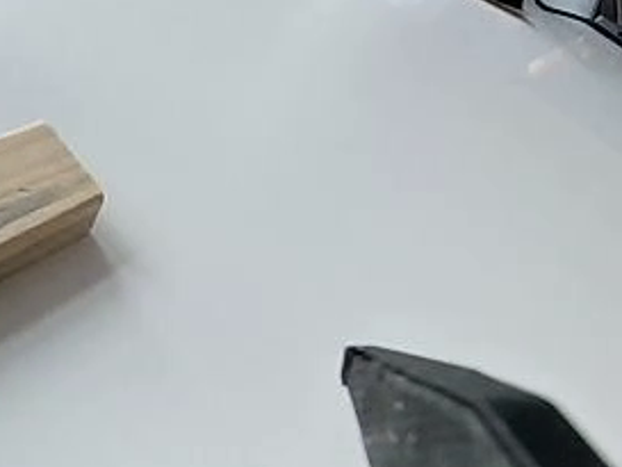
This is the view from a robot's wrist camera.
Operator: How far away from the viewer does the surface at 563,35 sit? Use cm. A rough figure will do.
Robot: It's about 71 cm away.
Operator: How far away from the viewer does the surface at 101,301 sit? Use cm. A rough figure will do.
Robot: It's about 20 cm away.
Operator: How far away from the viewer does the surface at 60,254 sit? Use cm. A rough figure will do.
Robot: It's about 21 cm away.
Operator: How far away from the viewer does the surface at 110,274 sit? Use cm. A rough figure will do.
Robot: It's about 21 cm away.
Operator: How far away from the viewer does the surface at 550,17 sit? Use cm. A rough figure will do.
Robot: It's about 73 cm away.
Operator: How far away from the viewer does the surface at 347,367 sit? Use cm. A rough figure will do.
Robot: It's about 11 cm away.
